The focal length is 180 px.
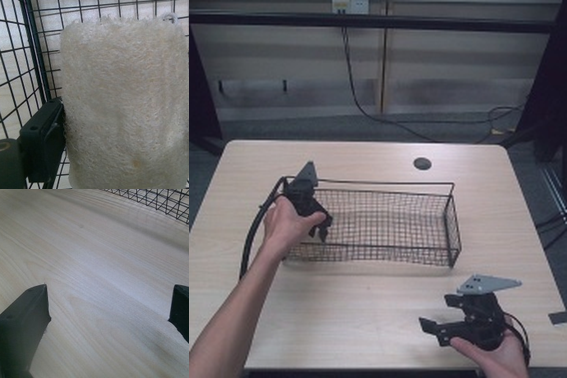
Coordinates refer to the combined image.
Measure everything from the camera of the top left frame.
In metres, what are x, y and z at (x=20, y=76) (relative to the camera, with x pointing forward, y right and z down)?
(0.098, -0.038, -0.009)

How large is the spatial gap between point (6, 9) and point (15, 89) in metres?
0.054

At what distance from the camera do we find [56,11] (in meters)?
0.120

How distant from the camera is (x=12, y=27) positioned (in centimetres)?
12.5

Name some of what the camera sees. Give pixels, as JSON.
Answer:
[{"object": "pale cream loofah sponge", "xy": [125, 104]}]

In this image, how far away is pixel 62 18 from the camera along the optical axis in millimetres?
122

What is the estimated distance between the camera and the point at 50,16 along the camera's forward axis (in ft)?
0.398

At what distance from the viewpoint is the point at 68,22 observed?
0.401ft

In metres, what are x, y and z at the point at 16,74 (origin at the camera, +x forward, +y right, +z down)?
(0.134, -0.056, -0.014)

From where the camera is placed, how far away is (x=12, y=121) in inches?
5.72

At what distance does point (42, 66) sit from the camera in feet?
0.419

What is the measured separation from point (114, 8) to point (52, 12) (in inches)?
1.63

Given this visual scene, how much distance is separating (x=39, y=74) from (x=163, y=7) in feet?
0.321

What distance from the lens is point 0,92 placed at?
138mm
